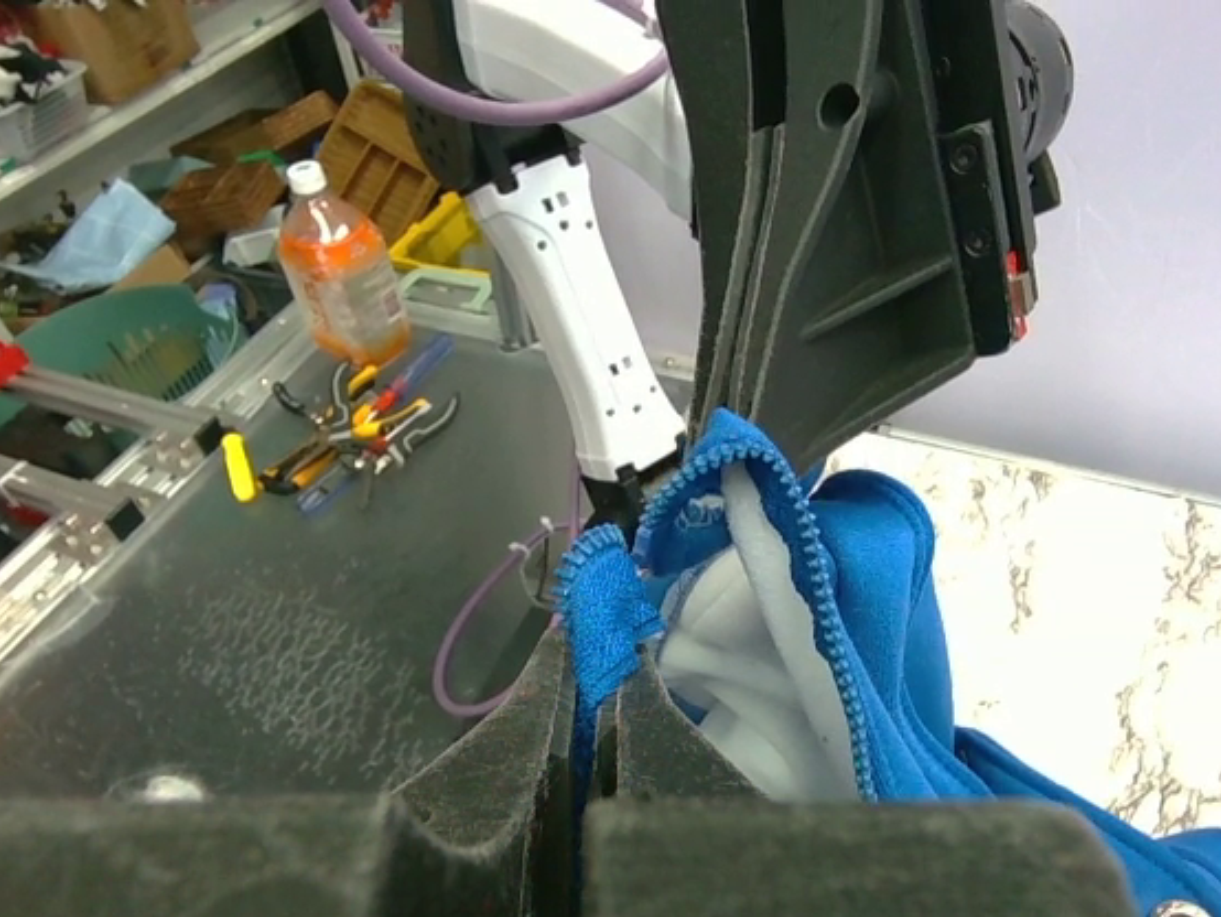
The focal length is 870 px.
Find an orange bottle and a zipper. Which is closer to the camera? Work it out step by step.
Orange bottle: pixel (336, 263), depth ≈ 80.2 cm
Zipper: pixel (717, 457), depth ≈ 14.3 cm
Compare the depths: 14.3 < 80.2
Closer: zipper
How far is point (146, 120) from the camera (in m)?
2.337
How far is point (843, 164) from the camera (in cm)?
16.4
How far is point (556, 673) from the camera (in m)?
0.119
